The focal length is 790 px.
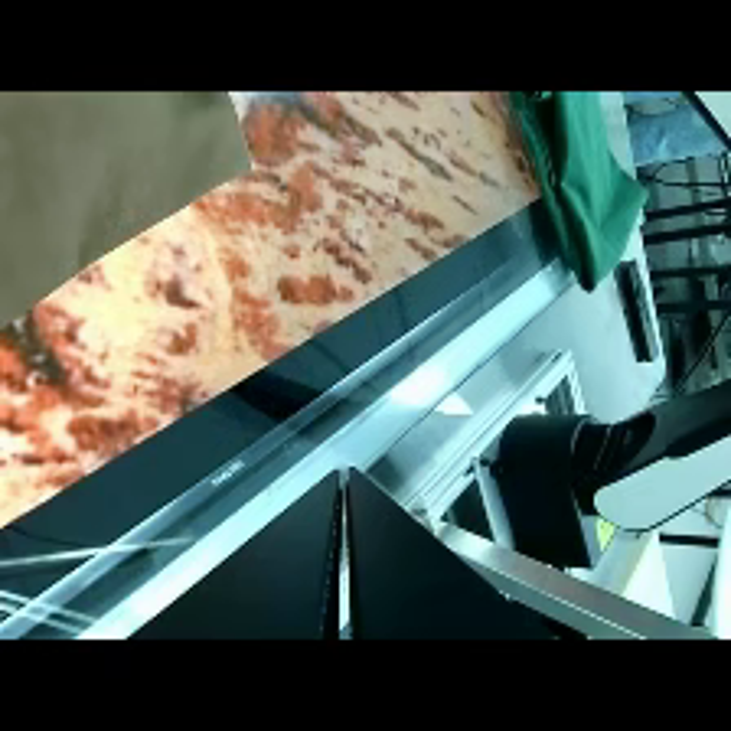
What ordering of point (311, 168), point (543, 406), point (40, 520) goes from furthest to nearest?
point (543, 406)
point (311, 168)
point (40, 520)

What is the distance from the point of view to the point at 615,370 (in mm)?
1034

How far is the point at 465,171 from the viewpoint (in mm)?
745

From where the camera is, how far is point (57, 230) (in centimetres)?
40.8

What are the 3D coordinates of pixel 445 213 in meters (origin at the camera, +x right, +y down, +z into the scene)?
(0.096, -0.151, 0.719)

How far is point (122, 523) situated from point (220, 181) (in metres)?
0.220

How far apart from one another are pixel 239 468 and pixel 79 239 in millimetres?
181

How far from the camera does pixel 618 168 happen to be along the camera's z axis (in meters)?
0.967

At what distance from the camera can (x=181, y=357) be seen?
475mm

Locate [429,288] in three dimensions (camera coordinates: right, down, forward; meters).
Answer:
(0.079, -0.080, 0.703)

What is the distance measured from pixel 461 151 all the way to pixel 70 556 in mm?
515

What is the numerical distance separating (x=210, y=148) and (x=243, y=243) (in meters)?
0.063

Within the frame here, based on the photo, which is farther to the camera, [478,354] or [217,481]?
[478,354]

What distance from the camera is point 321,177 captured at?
1.899ft

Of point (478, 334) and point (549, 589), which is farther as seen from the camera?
point (478, 334)

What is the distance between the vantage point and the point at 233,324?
50.9cm

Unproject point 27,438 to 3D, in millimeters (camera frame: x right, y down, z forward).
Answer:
(-159, 31, 398)

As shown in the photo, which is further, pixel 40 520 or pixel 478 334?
pixel 478 334

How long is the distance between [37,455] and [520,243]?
591mm

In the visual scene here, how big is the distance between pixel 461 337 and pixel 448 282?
0.053 metres

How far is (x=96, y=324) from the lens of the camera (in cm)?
42.8

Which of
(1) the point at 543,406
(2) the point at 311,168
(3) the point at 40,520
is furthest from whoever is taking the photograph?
(1) the point at 543,406

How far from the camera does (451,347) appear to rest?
2.324 ft
